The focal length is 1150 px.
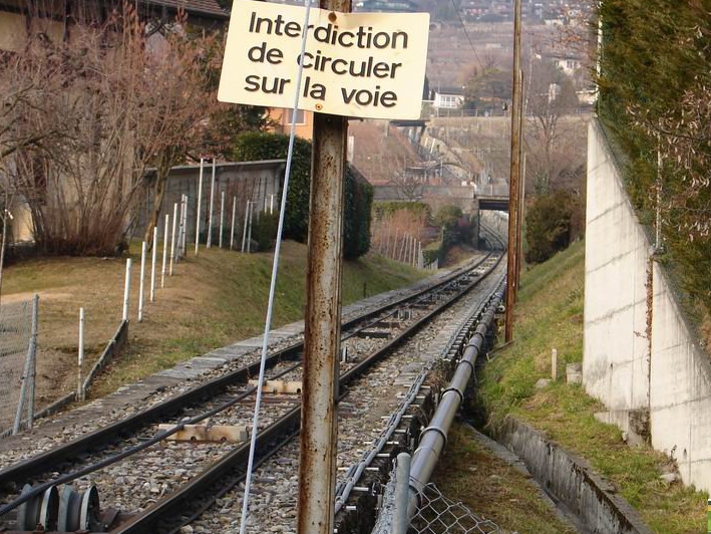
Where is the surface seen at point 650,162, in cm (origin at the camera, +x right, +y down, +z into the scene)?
(328, -116, 1281)

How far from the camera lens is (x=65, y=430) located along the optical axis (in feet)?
43.8

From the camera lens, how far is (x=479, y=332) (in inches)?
940

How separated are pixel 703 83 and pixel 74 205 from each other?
2313cm

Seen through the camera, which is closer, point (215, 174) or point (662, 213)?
point (662, 213)

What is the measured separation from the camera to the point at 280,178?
42844 mm

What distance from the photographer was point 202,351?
2138 centimetres

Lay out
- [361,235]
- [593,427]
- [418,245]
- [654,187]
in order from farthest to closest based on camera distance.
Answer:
[418,245], [361,235], [593,427], [654,187]

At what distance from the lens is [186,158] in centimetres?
4150

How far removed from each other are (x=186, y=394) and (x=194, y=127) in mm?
18451

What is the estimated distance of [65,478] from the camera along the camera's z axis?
32.9 feet

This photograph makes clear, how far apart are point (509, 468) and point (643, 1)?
5.32 metres

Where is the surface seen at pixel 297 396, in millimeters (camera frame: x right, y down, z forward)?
(-819, 1828, 16273)

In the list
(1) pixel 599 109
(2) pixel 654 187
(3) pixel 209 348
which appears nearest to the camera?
(2) pixel 654 187

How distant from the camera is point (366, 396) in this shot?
16866mm

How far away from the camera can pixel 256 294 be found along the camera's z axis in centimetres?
3137

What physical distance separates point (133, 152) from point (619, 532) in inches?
938

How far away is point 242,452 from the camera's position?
1178cm

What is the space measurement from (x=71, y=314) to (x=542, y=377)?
995cm

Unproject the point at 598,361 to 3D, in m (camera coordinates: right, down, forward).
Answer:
(3.06, 1.19, 14.57)

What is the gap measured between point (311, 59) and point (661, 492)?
627cm

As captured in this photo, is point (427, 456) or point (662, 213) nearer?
point (427, 456)

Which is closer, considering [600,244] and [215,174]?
[600,244]
